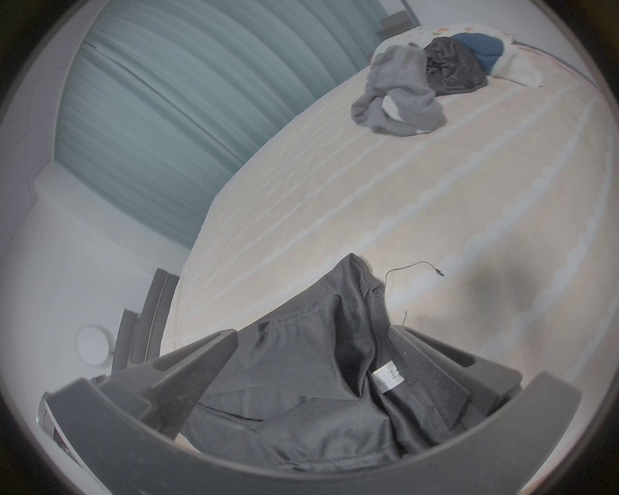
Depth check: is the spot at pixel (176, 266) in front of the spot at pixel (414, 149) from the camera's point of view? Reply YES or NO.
NO
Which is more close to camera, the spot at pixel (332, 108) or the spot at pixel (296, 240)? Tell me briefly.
Should be the spot at pixel (296, 240).
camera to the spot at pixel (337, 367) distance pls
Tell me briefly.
5.1in or so.
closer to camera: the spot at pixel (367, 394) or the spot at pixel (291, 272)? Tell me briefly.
The closer one is the spot at pixel (367, 394).
